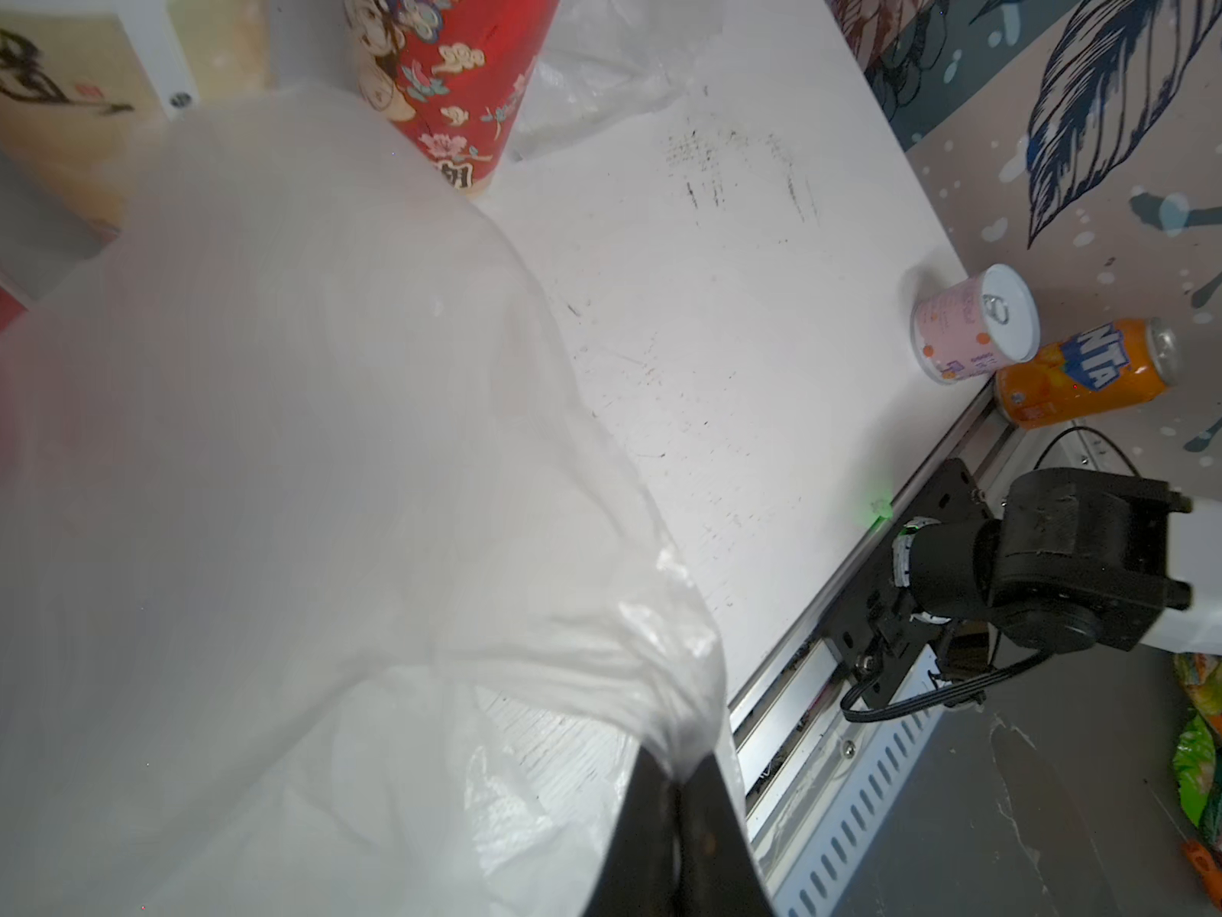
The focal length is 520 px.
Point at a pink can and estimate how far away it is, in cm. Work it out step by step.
Location: (973, 326)
Edge pixels: (959, 283), (989, 373)
Size in pixels = sqrt((989 - 959)**2 + (373 - 283)**2) = 95 px
Physical size ~ 7.1 cm
Depth = focal length * physical size / size in pixels = 520 * 7.1 / 95 = 38.9 cm
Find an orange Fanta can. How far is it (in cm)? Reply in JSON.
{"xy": [1084, 372], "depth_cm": 41.4}
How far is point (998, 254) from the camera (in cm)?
51.9
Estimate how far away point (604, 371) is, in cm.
30.2
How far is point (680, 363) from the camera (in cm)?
32.8
